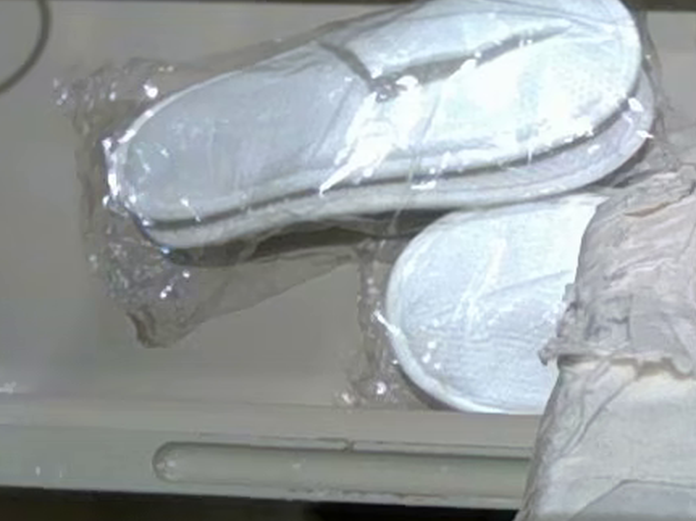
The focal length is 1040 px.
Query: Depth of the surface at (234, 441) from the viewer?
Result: The depth is 34.2 centimeters.
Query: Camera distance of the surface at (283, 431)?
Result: Its depth is about 33.8 centimeters.
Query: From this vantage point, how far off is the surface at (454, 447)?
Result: About 31.8 centimeters.
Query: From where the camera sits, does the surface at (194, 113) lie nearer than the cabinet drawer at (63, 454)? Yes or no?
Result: no
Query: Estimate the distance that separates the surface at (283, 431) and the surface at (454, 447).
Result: Looks like 5.6 centimeters.
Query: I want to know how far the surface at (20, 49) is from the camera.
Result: It's 61.1 centimeters away.
